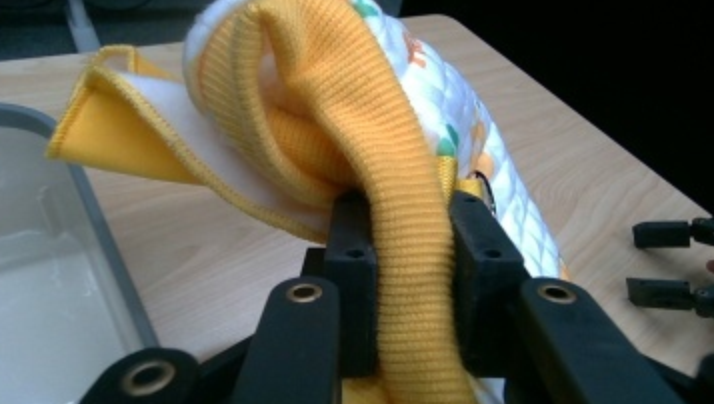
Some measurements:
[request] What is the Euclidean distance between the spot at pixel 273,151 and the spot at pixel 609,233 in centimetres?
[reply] 37.8 cm
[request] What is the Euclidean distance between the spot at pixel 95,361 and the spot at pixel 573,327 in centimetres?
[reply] 23.6 cm
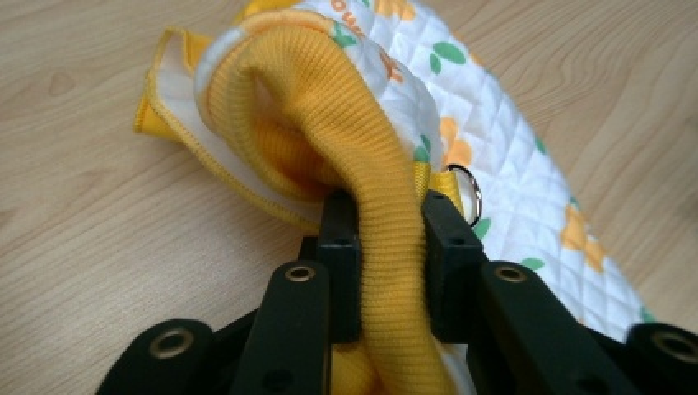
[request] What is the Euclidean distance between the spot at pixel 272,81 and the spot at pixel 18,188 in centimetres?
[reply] 13.8 cm
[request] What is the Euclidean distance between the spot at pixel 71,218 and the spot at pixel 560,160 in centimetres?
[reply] 23.0 cm
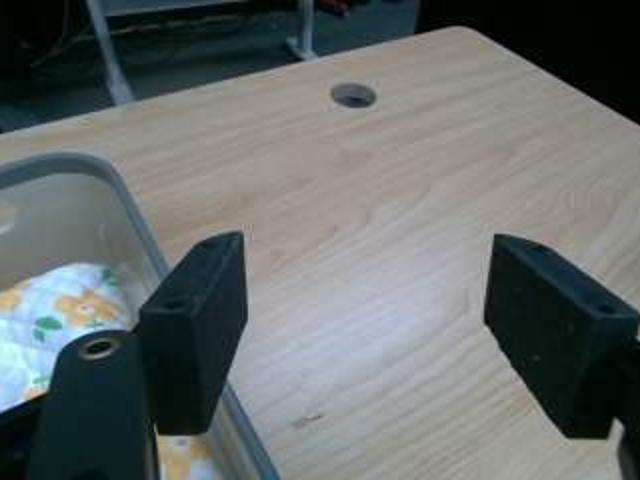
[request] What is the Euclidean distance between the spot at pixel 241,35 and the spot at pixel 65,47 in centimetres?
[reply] 70.6 cm
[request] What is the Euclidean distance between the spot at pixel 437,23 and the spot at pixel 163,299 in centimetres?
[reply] 143.8 cm
